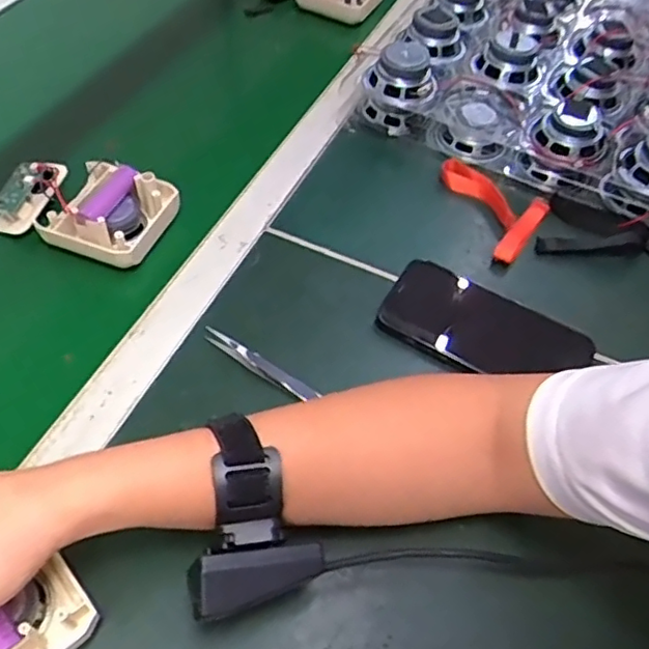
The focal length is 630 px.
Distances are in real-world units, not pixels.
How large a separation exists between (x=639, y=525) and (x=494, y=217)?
0.343m

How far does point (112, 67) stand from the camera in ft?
2.232

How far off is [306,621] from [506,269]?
332 mm

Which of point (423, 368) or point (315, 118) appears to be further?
point (315, 118)

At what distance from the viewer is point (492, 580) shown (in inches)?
14.68

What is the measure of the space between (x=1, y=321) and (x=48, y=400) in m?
0.077

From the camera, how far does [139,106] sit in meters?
0.646

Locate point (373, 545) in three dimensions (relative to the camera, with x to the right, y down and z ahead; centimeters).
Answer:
(2.9, 13.0, 37.1)

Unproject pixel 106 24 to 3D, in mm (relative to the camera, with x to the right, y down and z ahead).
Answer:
(-259, -357, 748)

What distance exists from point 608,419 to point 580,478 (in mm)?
35

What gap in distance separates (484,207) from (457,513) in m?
0.322

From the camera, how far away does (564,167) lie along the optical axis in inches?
22.73

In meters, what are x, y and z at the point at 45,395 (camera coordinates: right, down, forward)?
(-0.241, 0.061, 0.543)

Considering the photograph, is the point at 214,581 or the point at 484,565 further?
the point at 484,565

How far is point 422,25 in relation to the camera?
652 mm

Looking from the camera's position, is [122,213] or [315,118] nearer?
[122,213]

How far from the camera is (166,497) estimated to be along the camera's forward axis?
1.031ft

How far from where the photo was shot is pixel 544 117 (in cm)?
59.0

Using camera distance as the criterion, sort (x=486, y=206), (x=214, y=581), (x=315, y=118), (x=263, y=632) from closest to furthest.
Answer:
(x=214, y=581), (x=263, y=632), (x=486, y=206), (x=315, y=118)

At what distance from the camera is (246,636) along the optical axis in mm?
363

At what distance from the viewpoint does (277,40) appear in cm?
79.3

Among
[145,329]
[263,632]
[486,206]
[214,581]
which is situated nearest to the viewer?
[214,581]

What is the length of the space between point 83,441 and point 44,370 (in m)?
0.144
